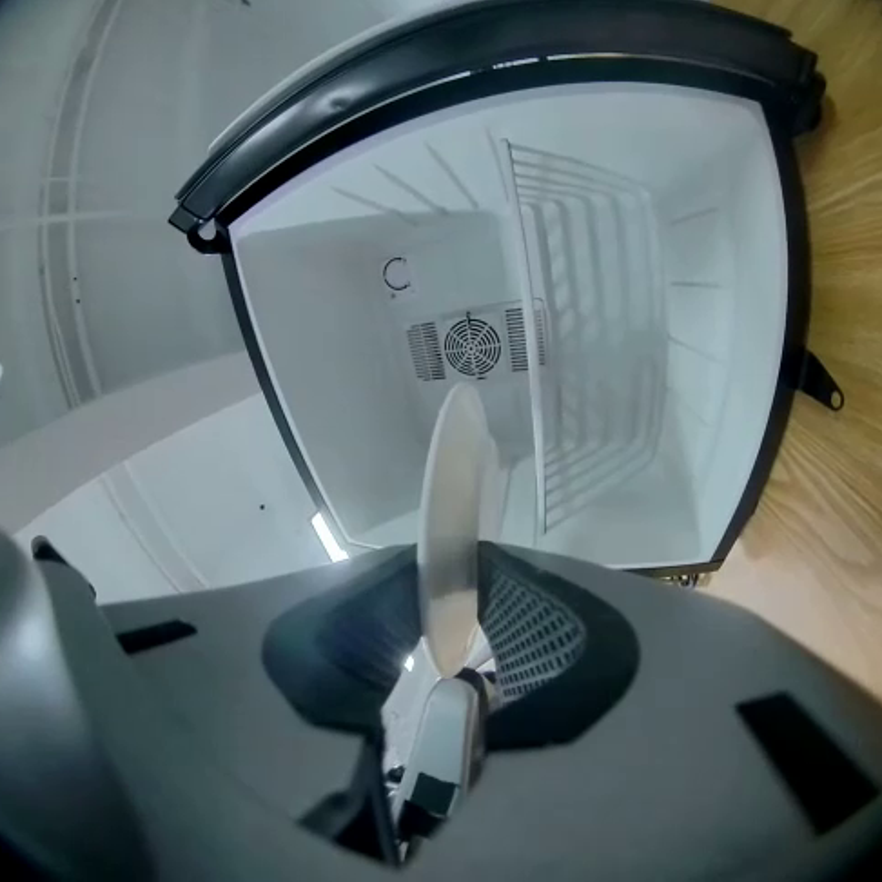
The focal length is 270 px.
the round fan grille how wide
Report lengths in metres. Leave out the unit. 0.080
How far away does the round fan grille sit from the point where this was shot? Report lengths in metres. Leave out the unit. 0.363
